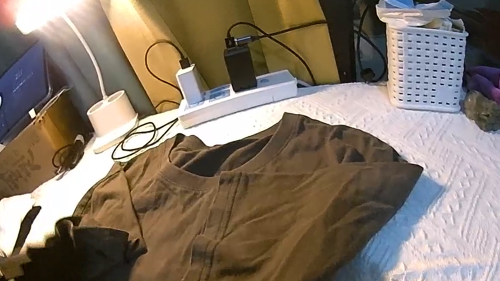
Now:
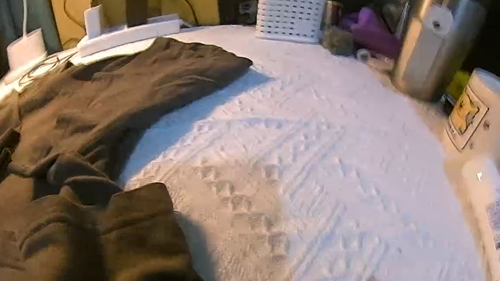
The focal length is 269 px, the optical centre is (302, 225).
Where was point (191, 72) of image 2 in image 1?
[365, 195]
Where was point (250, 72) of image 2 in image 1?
[420, 180]
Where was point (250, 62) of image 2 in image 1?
[420, 169]
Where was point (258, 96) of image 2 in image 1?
[442, 224]
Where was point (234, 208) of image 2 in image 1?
out of view
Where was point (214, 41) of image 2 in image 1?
[350, 114]
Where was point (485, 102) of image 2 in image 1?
out of view
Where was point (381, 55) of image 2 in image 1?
out of view
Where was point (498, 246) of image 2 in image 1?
out of view
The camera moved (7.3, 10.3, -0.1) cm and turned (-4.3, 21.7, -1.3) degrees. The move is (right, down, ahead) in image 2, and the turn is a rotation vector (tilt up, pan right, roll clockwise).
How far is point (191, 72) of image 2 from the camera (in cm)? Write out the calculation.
Same point in image 1: (365, 195)
Lens distortion: too large to triangulate
Depth ~ 20.2 cm
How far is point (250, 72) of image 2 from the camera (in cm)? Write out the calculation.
Same point in image 1: (420, 180)
Lens distortion: too large to triangulate
Depth ~ 25.3 cm
